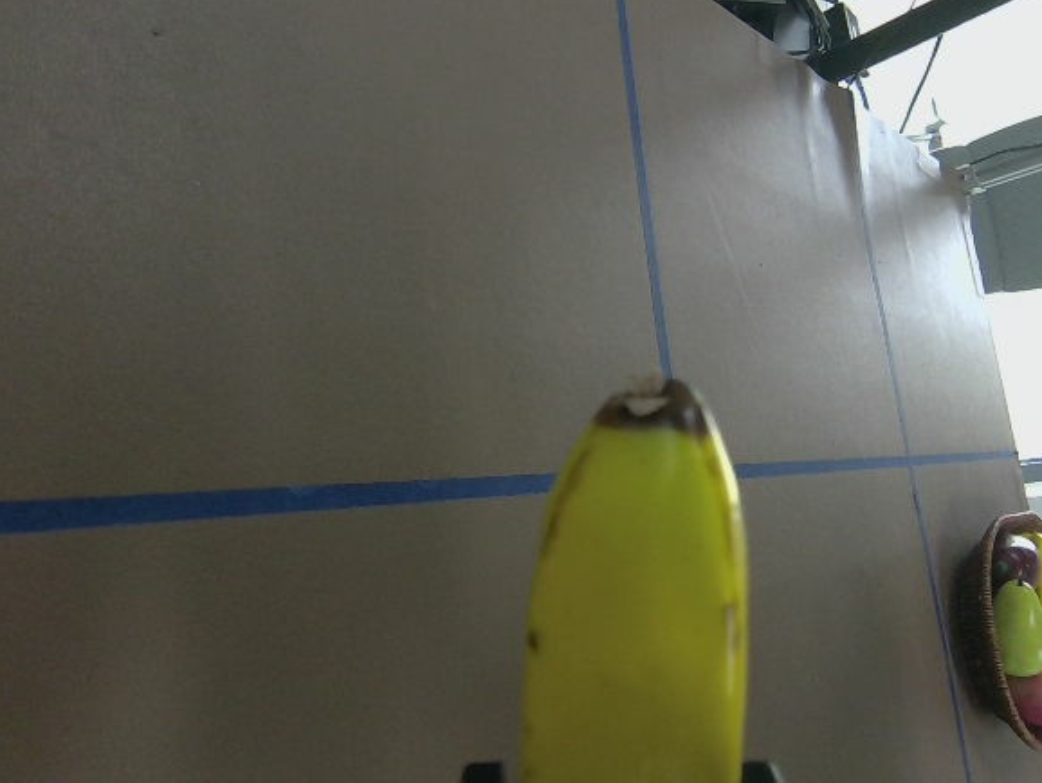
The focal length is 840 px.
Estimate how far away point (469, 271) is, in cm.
42.9
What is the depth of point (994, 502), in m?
1.000
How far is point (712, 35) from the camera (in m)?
0.695
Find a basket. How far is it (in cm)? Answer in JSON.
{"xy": [976, 576], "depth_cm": 85.2}
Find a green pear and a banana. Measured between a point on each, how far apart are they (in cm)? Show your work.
Green pear: pixel (1026, 634), depth ≈ 80.1 cm
Banana: pixel (639, 607), depth ≈ 11.9 cm
Difference across the image ≈ 49.5 cm
Depth difference = 80.1 − 11.9 = 68.2 cm
Straight-line distance = √(difference across the image² + depth difference²) = √(49.5² + 68.2²) = 84.3 cm
